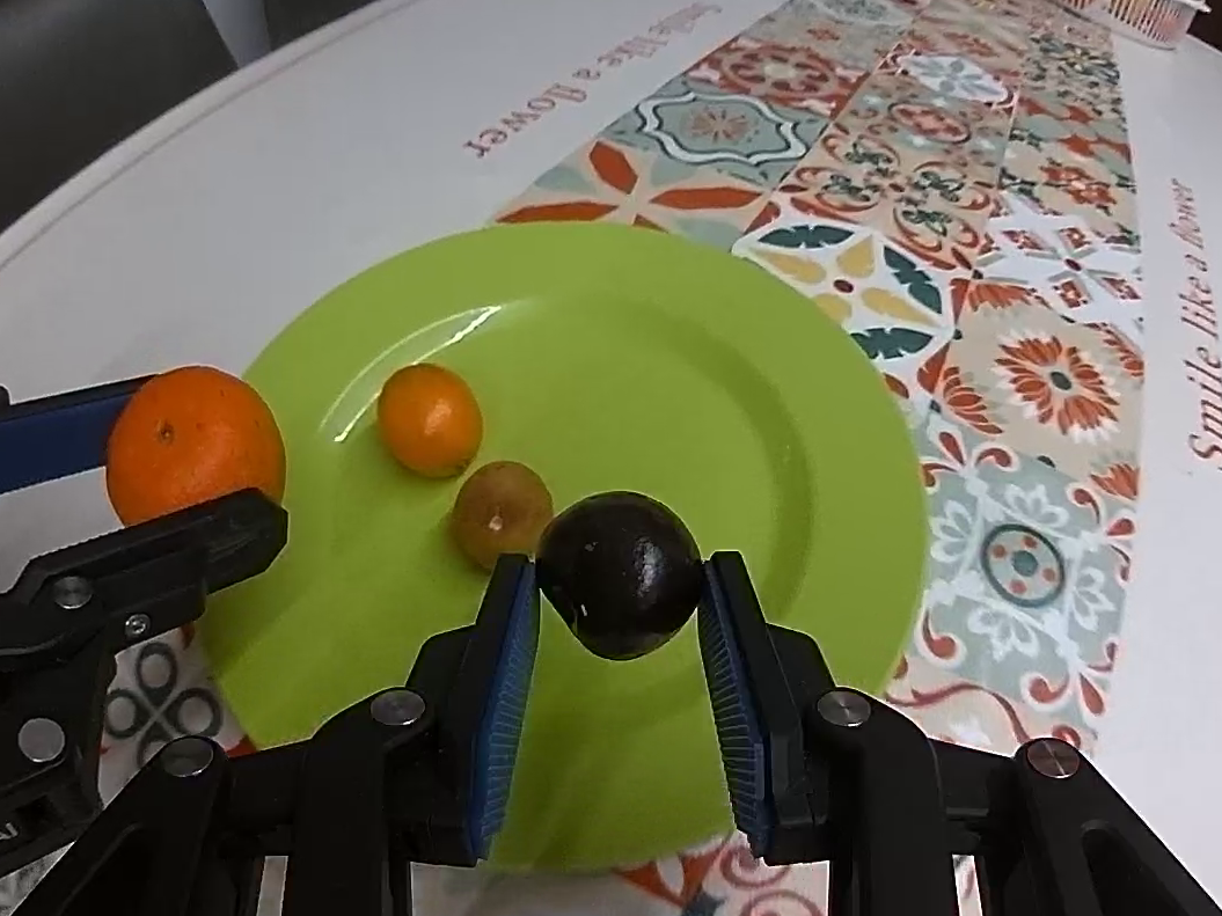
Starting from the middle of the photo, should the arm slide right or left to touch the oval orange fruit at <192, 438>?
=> Left
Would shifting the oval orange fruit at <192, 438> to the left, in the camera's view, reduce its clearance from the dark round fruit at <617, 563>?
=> No
